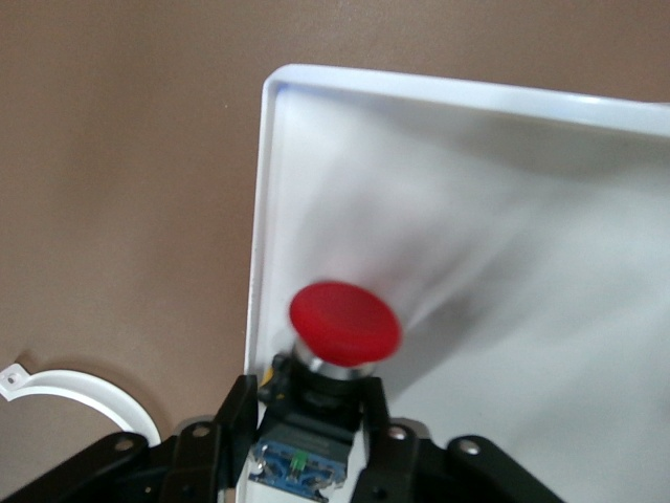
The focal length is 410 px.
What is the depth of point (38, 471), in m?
0.432
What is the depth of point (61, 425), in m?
0.404
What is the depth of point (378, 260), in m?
0.163
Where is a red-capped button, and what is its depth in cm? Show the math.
Location: (342, 322)
Edge pixels: (293, 324), (399, 324)
Size in the image = 399 - 293 = 106 px
Physical size ~ 3.7 cm
Depth = focal length * physical size / size in the image = 410 * 3.7 / 106 = 14.3 cm
